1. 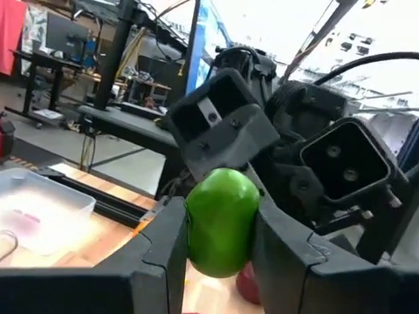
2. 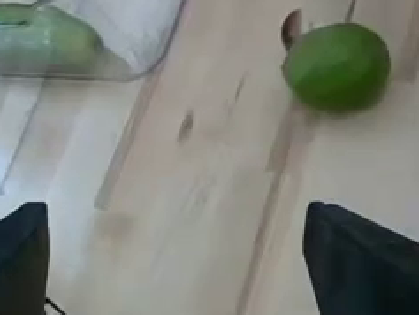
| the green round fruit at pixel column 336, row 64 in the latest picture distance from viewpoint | 29.9 cm |
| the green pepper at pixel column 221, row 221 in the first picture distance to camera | 9.0 cm |
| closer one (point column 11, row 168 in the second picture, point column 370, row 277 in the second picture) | point column 370, row 277 in the second picture |
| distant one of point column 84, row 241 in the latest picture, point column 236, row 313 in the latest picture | point column 84, row 241 in the latest picture |
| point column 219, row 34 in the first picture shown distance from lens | 106.2 cm |
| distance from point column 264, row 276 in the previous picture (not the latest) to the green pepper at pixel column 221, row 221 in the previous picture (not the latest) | 2.0 cm |
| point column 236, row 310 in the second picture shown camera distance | 30.8 cm |
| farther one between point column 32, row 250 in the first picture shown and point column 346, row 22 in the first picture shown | point column 346, row 22 in the first picture shown |
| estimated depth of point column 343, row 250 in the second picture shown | 9.4 cm |
